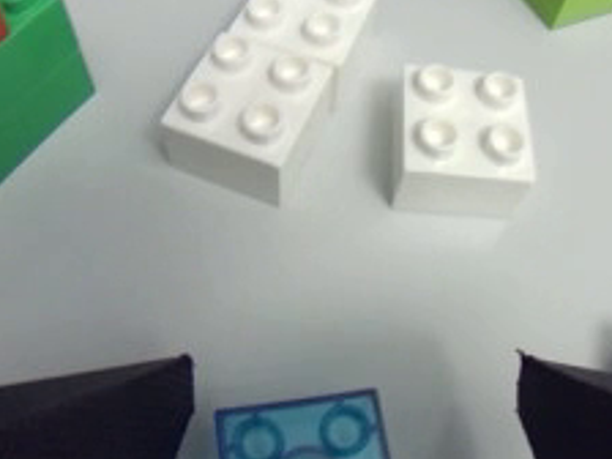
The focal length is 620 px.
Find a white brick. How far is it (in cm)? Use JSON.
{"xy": [463, 146], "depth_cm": 14.2}
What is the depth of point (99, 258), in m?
0.140
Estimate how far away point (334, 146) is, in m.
0.161
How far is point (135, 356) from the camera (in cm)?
13.0
